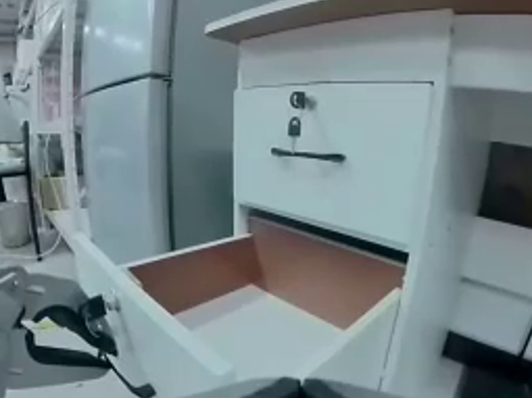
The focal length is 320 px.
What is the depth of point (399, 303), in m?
0.37
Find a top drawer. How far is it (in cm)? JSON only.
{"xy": [364, 190], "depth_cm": 36.2}
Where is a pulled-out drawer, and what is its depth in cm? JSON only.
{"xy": [274, 301], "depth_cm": 51.8}
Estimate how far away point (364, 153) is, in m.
0.35
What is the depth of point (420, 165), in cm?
31.7
